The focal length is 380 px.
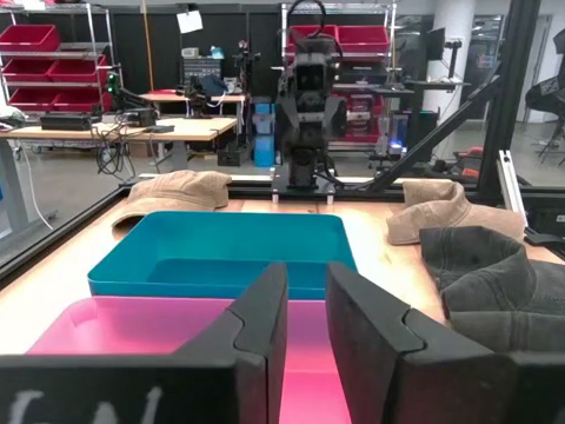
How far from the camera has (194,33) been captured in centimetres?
464.5

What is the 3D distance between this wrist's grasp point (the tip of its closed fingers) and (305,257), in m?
0.42

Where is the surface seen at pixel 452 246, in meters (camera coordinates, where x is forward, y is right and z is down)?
(0.490, 0.217, 0.044)

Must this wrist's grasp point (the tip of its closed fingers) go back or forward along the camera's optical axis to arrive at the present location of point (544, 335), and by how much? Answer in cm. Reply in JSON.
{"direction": "forward", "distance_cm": 20.7}

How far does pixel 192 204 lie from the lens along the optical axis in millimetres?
664

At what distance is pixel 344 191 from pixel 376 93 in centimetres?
414.4

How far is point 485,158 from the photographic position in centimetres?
75.9

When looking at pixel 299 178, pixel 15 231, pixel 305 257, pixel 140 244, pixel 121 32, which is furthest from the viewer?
pixel 121 32

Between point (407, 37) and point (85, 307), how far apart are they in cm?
502.6

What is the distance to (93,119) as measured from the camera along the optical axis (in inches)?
85.91

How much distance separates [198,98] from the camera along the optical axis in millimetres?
3232

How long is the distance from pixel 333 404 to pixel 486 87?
65.9 cm

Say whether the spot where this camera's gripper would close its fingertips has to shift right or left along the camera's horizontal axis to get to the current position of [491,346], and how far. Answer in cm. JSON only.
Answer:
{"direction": "right", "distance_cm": 17.3}

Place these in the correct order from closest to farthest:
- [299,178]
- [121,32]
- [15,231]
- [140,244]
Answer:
1. [140,244]
2. [299,178]
3. [15,231]
4. [121,32]

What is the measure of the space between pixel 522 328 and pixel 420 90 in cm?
466.4

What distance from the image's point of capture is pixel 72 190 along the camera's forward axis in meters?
3.53

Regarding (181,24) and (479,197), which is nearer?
(479,197)

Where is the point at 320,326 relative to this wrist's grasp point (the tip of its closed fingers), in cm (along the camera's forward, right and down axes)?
(21.6, 2.5, 7.8)

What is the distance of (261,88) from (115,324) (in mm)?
4744

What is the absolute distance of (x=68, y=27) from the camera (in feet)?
14.20

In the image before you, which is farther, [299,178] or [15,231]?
[15,231]

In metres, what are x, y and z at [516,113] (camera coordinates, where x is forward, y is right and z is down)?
(0.715, 0.434, -0.183)

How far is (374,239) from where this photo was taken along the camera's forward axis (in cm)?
60.3

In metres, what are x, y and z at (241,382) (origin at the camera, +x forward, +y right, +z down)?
(0.037, -0.004, 0.017)

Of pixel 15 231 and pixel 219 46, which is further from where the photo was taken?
pixel 219 46

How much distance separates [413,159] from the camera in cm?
75.8

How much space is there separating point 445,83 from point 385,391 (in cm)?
489.6
